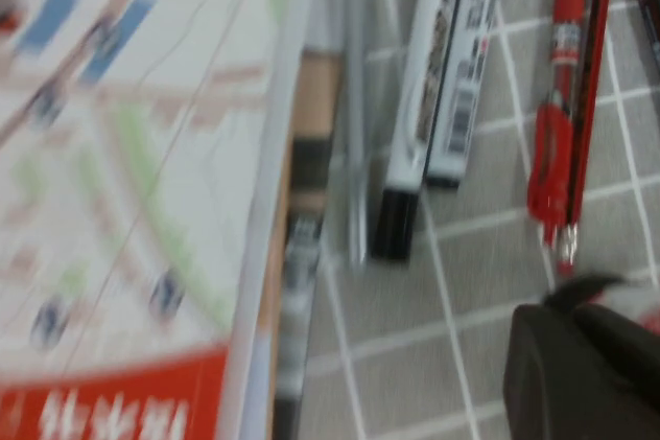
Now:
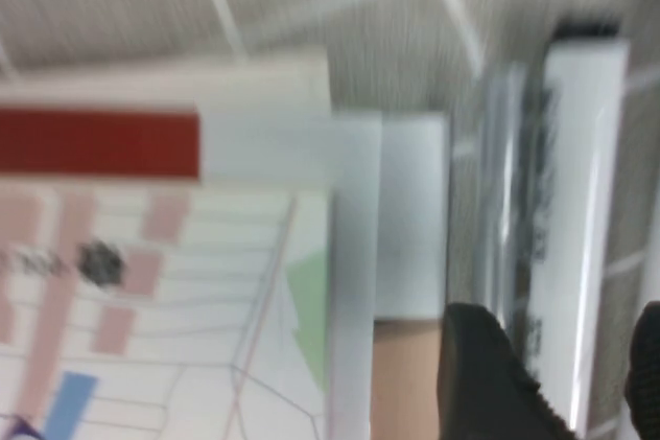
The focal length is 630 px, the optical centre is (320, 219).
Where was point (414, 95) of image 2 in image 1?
out of view
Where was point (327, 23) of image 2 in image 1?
out of view
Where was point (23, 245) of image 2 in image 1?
out of view
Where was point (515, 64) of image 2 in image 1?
out of view
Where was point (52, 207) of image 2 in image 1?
out of view
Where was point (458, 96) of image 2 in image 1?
out of view
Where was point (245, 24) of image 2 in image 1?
out of view
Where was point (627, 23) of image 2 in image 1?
out of view
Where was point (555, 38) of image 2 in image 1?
out of view
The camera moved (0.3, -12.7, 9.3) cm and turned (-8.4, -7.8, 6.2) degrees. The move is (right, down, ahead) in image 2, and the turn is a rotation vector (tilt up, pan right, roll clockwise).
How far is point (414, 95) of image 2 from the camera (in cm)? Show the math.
Match in image 1: out of view, so can't triangulate
Estimated depth ≈ 14.4 cm
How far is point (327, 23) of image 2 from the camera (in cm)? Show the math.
Match in image 1: out of view, so can't triangulate
Estimated depth ≈ 14.1 cm
